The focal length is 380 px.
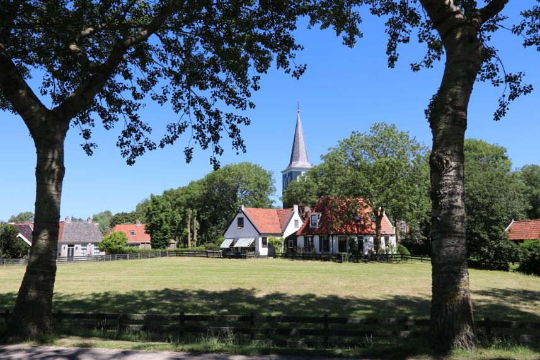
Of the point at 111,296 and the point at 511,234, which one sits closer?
the point at 111,296

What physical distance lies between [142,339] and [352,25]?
12525mm

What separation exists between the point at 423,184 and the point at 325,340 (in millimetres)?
36989

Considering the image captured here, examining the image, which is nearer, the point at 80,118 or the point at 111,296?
the point at 80,118

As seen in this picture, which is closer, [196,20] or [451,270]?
[451,270]

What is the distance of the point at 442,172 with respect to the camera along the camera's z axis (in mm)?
8250

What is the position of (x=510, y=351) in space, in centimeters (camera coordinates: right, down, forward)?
(507, 361, 791)

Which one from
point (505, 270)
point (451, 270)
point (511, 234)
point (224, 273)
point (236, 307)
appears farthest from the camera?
point (511, 234)

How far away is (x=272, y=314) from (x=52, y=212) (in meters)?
7.63

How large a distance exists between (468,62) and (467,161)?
57718mm

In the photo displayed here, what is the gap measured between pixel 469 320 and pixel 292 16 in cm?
1019

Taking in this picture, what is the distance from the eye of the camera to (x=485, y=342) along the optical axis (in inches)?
331

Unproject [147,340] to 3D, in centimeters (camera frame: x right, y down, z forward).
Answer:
(-317, 416, 973)

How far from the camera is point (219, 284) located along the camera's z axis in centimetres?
2214

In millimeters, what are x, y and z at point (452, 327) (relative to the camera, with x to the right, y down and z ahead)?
(3772, 3054, 7773)

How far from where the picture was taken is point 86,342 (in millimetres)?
9180

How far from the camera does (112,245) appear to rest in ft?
190

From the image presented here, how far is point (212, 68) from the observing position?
1441 centimetres

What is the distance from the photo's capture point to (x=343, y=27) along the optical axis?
547 inches

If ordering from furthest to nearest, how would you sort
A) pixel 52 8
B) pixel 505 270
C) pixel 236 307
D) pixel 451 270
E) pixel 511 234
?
1. pixel 511 234
2. pixel 505 270
3. pixel 236 307
4. pixel 52 8
5. pixel 451 270

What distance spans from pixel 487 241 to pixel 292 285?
71.6 feet

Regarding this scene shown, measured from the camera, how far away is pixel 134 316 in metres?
10.0

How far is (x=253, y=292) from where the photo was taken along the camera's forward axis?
18.7 meters
